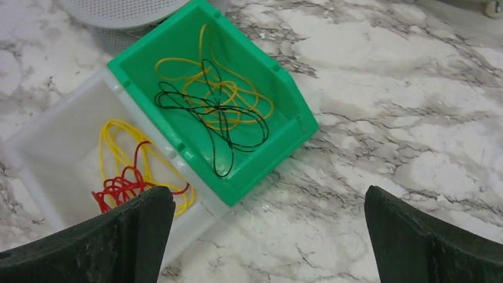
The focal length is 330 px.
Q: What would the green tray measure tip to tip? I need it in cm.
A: 18.3 cm
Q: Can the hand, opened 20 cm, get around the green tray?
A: Yes
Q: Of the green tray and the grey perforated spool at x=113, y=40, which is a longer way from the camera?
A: The grey perforated spool
